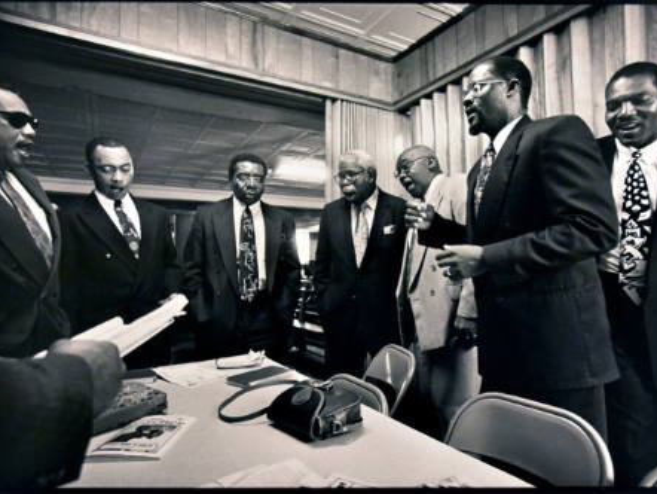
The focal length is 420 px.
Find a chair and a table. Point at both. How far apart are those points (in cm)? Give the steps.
Chair: at (531, 441), depth ≈ 97.5 cm
Table: at (275, 445), depth ≈ 92.0 cm
Difference across the image ≈ 58.7 cm
Depth difference = 97.5 - 92.0 = 5.5 cm
Straight-line distance = √(difference across the image² + depth difference²) = √(58.7² + 5.5²) = 59.0 cm
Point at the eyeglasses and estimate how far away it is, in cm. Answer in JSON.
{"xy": [18, 119], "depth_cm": 94.7}
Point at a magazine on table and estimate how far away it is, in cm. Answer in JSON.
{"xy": [144, 438], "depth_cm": 93.7}
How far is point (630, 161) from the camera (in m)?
1.191
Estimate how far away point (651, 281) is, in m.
1.134
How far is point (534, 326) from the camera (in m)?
1.174
